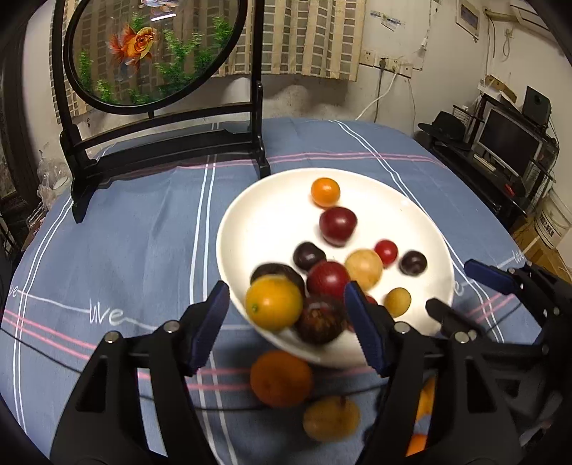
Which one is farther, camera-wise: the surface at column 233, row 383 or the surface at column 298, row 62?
surface at column 298, row 62
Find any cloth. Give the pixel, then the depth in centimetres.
column 125, row 233, 23.2 cm
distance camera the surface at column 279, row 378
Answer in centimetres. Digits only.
11.8
